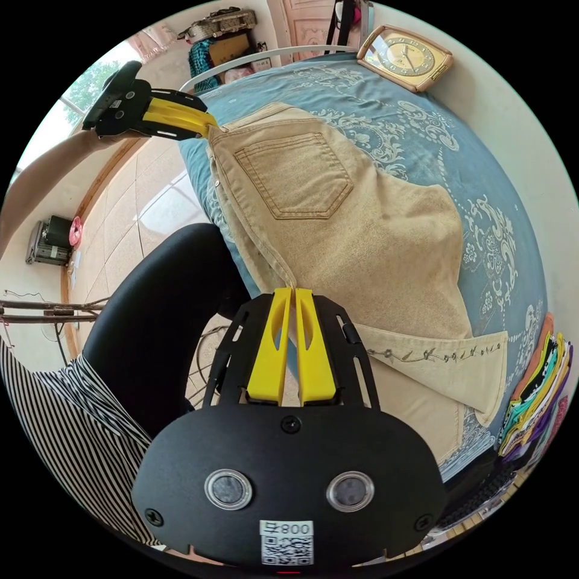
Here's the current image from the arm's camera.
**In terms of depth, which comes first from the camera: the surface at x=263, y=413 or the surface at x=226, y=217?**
surface at x=263, y=413

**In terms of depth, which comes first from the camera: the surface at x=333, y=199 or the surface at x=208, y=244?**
surface at x=333, y=199

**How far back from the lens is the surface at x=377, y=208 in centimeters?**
21.9

